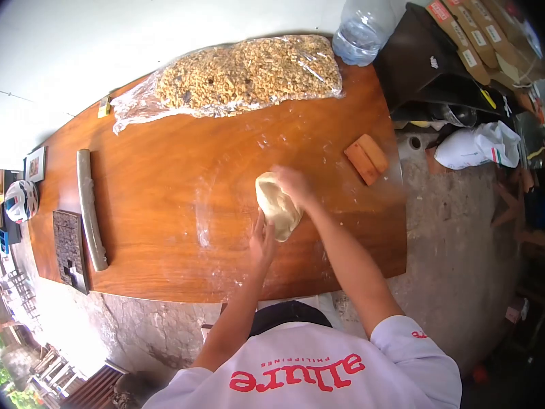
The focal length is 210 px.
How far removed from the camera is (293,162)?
62.0cm

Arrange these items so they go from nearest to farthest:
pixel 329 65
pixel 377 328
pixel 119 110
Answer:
pixel 377 328
pixel 329 65
pixel 119 110

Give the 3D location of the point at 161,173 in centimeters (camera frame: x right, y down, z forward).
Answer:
(-37.8, -10.5, 64.4)

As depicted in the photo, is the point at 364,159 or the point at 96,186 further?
the point at 96,186

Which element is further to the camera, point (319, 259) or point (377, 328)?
point (319, 259)

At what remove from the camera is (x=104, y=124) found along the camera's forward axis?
61.6cm

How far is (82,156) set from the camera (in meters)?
0.59

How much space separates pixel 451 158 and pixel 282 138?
4.956 feet

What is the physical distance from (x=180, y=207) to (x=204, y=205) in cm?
9.0

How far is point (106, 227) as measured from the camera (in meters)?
0.67

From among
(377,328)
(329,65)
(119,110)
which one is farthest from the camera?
(119,110)

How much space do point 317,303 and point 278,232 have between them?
0.27 m

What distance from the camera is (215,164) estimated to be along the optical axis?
62.3 cm

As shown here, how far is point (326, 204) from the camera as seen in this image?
62.6 centimetres

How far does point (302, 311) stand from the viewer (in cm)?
51.6

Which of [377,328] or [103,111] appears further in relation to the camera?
[103,111]

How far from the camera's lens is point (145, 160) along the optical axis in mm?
644

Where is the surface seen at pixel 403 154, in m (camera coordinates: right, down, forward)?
(0.923, -0.346, 1.228)

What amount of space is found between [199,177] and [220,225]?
167 mm

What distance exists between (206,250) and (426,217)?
166.5 cm

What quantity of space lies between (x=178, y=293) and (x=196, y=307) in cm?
102.2

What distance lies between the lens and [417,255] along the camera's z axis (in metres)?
1.41

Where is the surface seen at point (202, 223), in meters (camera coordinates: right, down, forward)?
(-0.224, 0.062, 0.641)
